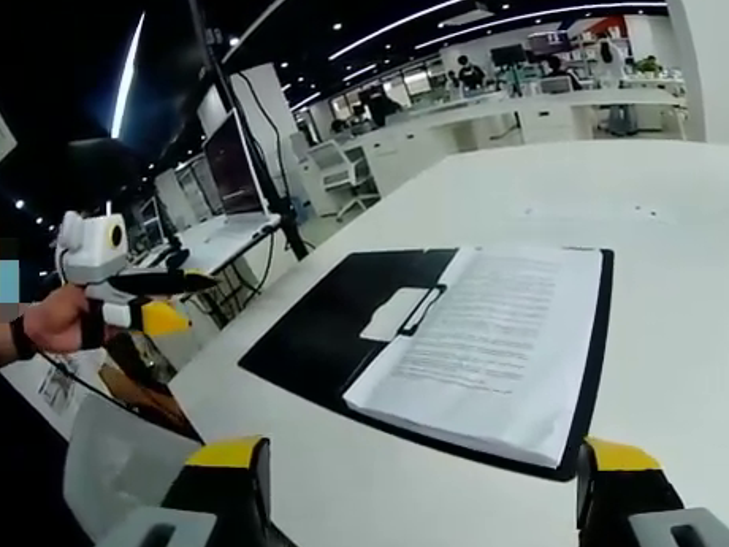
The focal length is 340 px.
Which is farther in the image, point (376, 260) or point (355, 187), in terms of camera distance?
point (355, 187)

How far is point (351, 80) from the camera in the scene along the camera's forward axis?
529.1 cm

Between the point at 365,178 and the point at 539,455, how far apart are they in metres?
3.382

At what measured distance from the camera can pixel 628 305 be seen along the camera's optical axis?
0.270 metres

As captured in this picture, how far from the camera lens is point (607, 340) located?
0.250m

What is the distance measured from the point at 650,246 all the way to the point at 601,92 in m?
2.763

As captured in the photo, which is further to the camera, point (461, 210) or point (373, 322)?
point (461, 210)

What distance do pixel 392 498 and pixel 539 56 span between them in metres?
5.407

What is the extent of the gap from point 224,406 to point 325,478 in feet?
0.737

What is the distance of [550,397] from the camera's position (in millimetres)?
222

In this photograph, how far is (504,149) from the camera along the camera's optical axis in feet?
3.327

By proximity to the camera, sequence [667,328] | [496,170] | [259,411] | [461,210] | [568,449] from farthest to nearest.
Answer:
[496,170] → [461,210] → [259,411] → [667,328] → [568,449]

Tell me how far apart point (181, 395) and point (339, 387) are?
32.9 centimetres

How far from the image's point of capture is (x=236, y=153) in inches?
24.75

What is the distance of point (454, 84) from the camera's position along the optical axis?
4796 millimetres

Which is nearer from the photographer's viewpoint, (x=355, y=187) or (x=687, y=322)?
(x=687, y=322)

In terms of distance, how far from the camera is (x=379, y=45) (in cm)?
497.1

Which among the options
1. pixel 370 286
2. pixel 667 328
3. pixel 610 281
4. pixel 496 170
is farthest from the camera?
pixel 496 170

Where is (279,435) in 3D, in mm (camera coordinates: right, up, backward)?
(-99, -173, -329)

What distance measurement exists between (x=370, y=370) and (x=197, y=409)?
295 mm

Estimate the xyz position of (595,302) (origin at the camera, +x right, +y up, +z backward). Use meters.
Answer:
(0.240, -0.026, -0.290)

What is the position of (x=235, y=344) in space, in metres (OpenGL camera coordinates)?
(-0.234, -0.121, -0.558)

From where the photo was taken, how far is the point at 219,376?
0.489 meters
